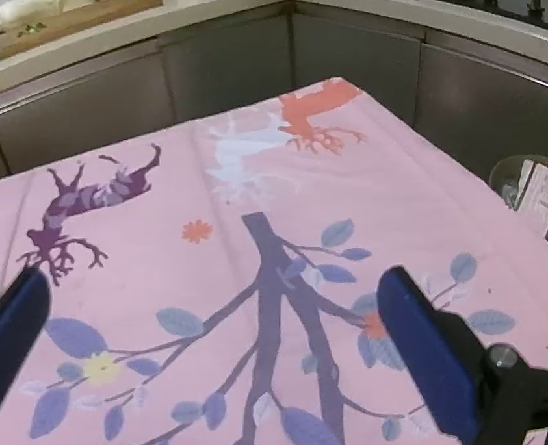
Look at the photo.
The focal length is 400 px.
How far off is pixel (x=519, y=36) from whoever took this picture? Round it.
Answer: 21 inches
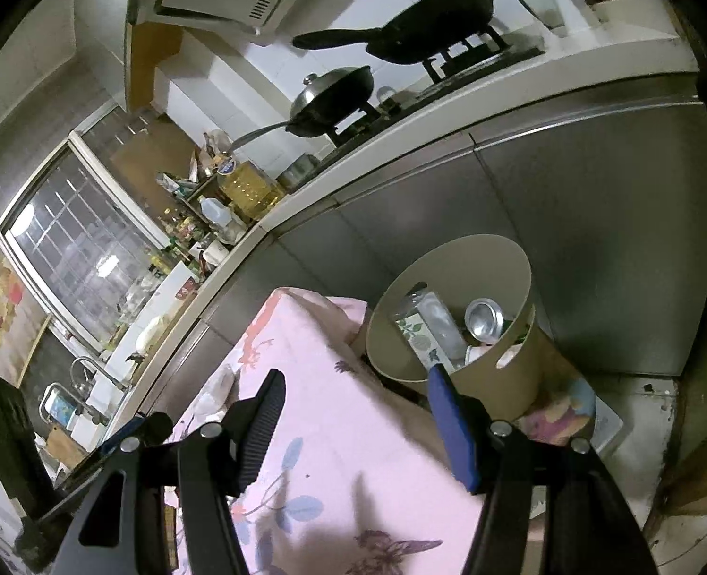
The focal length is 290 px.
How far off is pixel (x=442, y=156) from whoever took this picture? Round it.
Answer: 16 inches
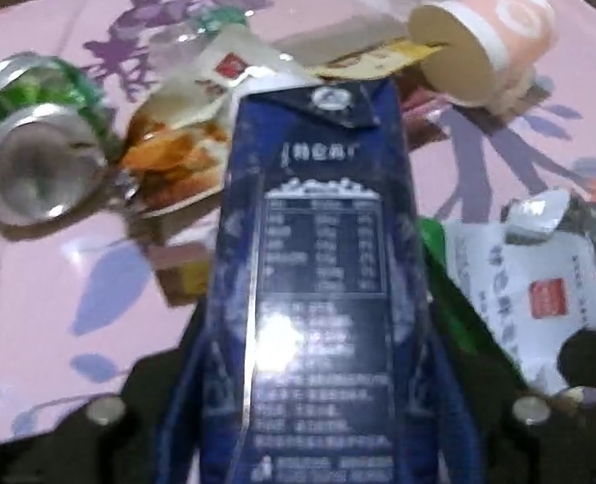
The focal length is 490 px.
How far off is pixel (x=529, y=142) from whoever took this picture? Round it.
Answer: 11 inches
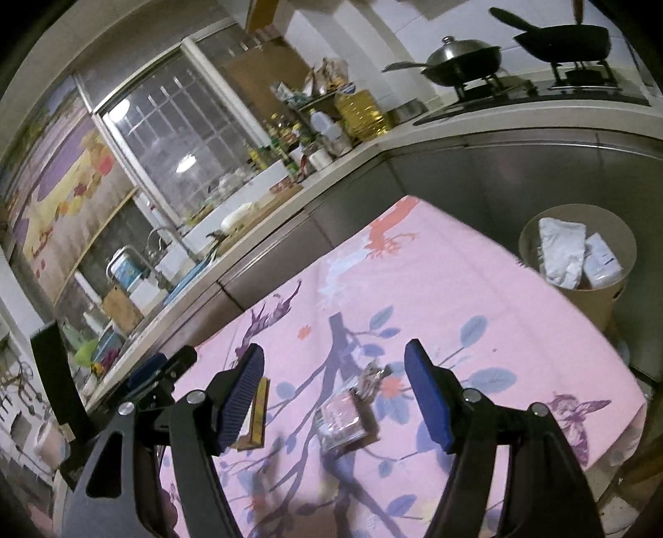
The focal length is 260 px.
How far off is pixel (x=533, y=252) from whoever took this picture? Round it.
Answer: 12 inches
